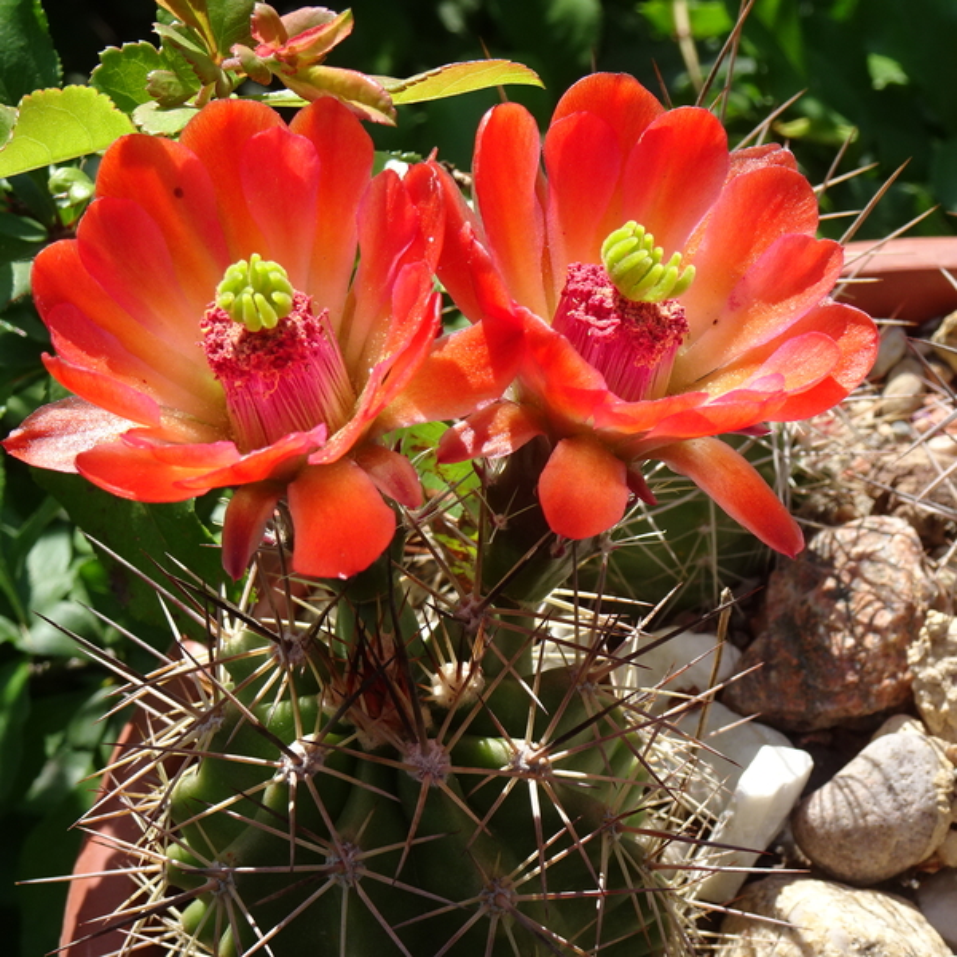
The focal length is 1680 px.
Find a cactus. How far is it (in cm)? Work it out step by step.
Pixel: (401, 766)
Endpoints: (118, 761), (678, 799)
Apparent span = √((678 - 118)² + (799 - 761)²) = 561 px
Actual span ≈ 6.1 cm
Depth = focal length · actual span / apparent span = 1680 · 6.1 / 561 = 18.3 cm
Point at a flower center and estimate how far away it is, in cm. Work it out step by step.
Pixel: (273, 358)
Endpoints: (235, 263), (303, 431)
Apparent span = √((303 - 235)² + (431 - 263)²) = 181 px
Actual span ≈ 1.8 cm
Depth = focal length · actual span / apparent span = 1680 · 1.8 / 181 = 16.7 cm
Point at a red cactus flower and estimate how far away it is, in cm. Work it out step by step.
Pixel: (645, 303)
Endpoints: (520, 107), (788, 552)
Apparent span = √((788 - 520)² + (552 - 107)²) = 519 px
Actual span ≈ 5.2 cm
Depth = focal length · actual span / apparent span = 1680 · 5.2 / 519 = 16.8 cm
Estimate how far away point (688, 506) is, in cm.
24.8
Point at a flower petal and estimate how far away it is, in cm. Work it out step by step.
Pixel: (335, 196)
Endpoints: (334, 324), (335, 101)
Apparent span = √((335 - 334)² + (324 - 101)²) = 223 px
Actual span ≈ 2.2 cm
Depth = focal length · actual span / apparent span = 1680 · 2.2 / 223 = 16.6 cm
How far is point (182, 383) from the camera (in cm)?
17.1
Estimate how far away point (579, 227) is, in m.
0.174
